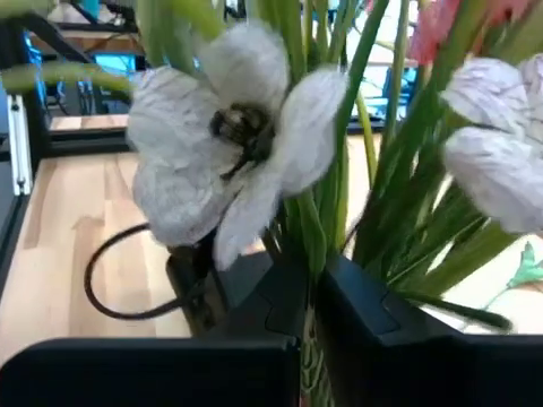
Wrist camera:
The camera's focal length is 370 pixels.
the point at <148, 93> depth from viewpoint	93 millimetres
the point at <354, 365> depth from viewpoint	69 millimetres
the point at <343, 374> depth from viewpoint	77 millimetres
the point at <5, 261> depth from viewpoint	421 millimetres
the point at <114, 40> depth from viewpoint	1474 millimetres
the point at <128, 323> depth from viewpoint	366 millimetres
